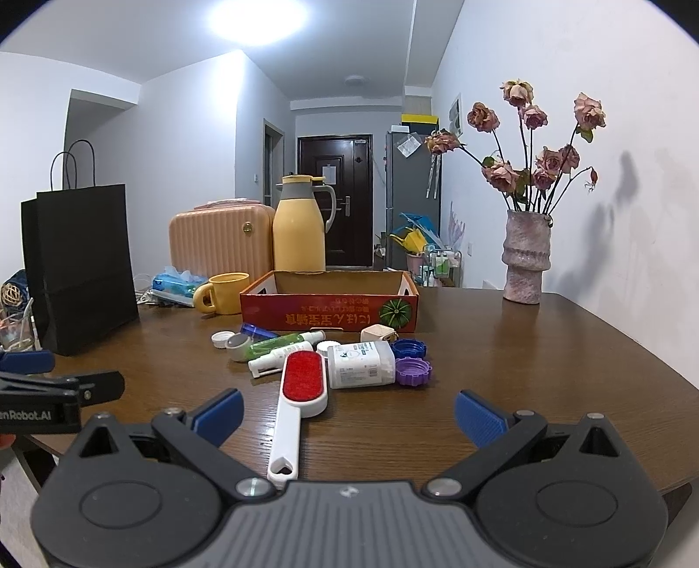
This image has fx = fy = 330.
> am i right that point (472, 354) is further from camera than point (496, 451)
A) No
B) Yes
B)
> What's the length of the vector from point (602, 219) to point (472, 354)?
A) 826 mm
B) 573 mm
B)
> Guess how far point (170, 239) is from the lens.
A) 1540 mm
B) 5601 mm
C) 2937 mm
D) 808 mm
D)
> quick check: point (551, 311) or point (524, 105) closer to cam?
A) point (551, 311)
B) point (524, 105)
B)
